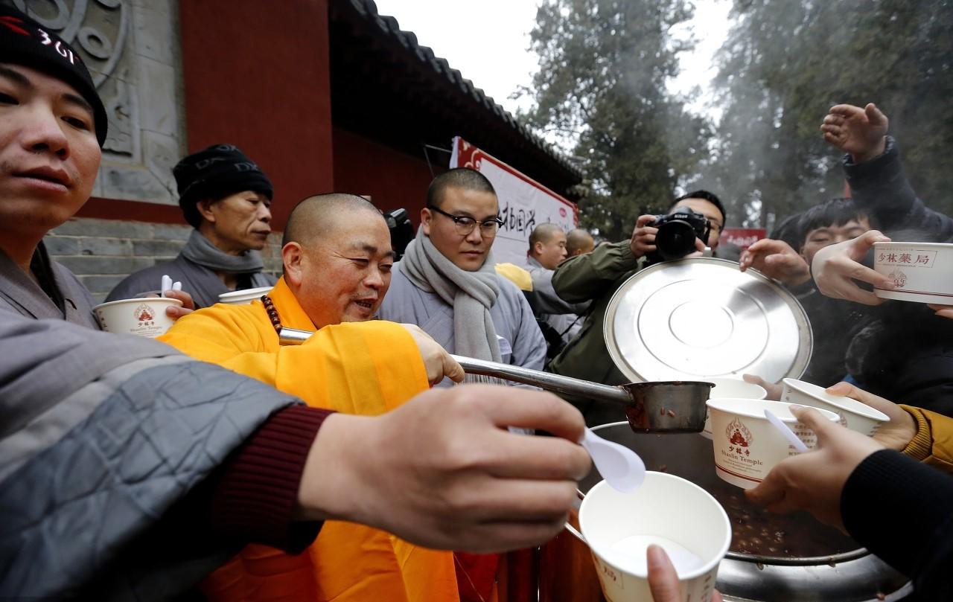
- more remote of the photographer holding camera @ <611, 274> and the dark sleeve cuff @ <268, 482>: The photographer holding camera
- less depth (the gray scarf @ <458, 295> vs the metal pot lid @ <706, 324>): The metal pot lid
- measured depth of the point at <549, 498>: 39.2cm
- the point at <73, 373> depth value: 39.7cm
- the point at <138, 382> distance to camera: 40.1cm
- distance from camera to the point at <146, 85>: 154.1cm
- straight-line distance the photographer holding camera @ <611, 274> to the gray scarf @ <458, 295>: 39.8cm
